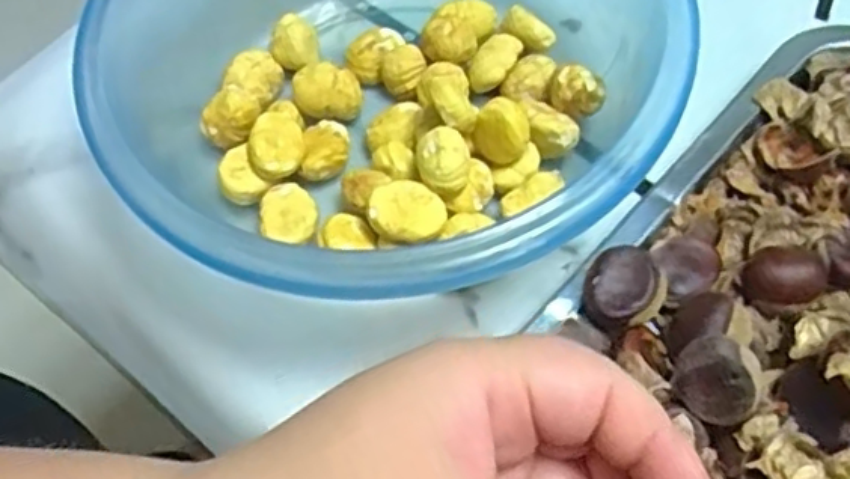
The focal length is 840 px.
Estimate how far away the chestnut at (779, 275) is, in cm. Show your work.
Endpoints: (741, 276), (827, 276)
Actual span ≈ 3.1 cm
Span in pixels = 827 − 741 = 86 px
Depth = focal length × actual span ÷ span in pixels = 840 × 3.1 ÷ 86 = 30.3 cm
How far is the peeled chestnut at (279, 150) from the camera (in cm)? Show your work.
Endpoints: (276, 111), (276, 181)
Actual span ≈ 2.9 cm
Span in pixels = 181 − 111 = 70 px
Depth = focal length × actual span ÷ span in pixels = 840 × 2.9 ÷ 70 = 34.8 cm
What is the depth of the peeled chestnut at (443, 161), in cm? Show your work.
Endpoints: (444, 125), (444, 197)
Actual span ≈ 2.7 cm
Span in pixels = 197 − 125 = 72 px
Depth = focal length × actual span ÷ span in pixels = 840 × 2.7 ÷ 72 = 31.5 cm
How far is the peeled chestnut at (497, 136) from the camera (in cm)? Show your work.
Endpoints: (501, 97), (501, 166)
Actual span ≈ 2.8 cm
Span in pixels = 166 − 97 = 69 px
Depth = focal length × actual span ÷ span in pixels = 840 × 2.8 ÷ 69 = 34.1 cm
